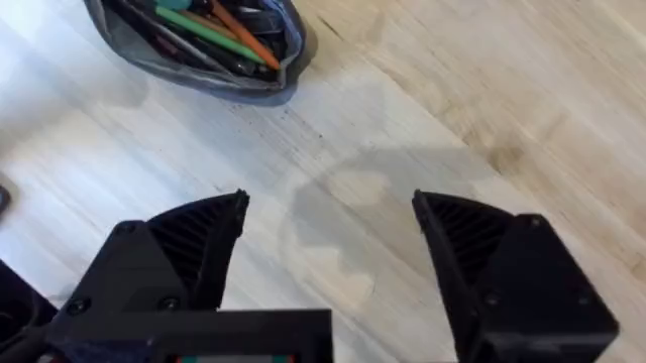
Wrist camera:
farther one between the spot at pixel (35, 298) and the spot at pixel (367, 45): spot at pixel (35, 298)
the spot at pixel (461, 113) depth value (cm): 38.6
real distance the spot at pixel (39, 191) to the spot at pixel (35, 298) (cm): 13.4
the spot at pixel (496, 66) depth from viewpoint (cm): 37.9
